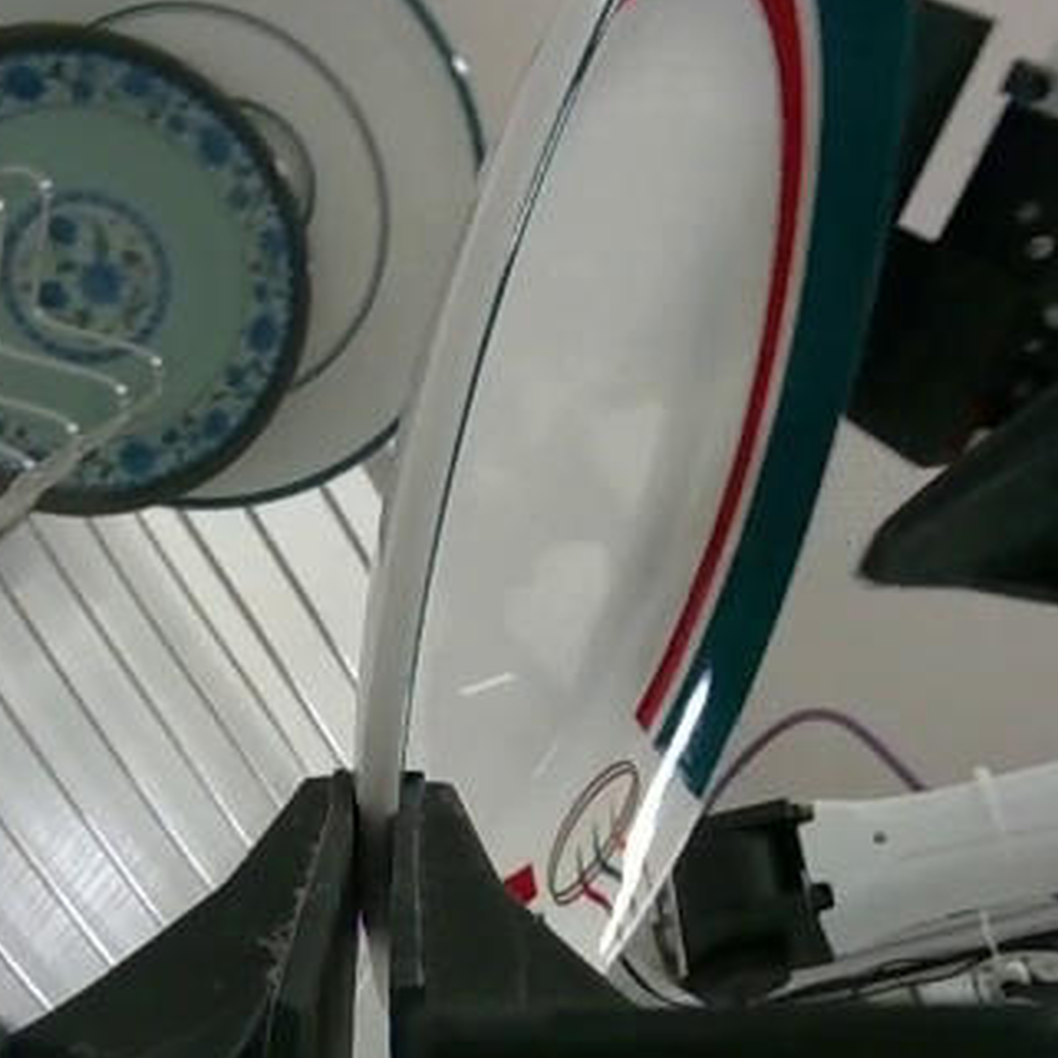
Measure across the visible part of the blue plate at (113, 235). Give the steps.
Actual span ≈ 14.9 cm
Opposite edges: (67, 28), (67, 512)
Span in the image = 512 − 28 = 484 px
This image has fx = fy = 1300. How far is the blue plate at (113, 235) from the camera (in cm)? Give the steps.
Distance = focal length × actual span / span in the image = 1300 × 14.9 / 484 = 40.0 cm
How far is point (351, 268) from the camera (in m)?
0.44
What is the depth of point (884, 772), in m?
1.00
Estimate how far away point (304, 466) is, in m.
0.45
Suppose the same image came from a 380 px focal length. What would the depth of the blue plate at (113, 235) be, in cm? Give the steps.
Distance = focal length × actual span / span in the image = 380 × 14.9 / 484 = 11.7 cm
